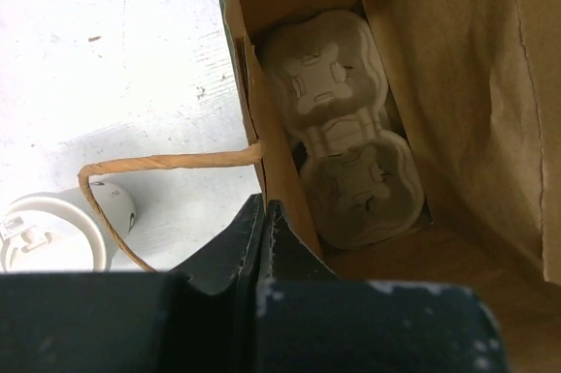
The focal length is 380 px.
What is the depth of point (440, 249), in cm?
30.5
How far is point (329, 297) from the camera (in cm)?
3.2
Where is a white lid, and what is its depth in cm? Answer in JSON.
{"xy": [41, 241], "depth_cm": 27.5}
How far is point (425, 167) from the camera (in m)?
0.32
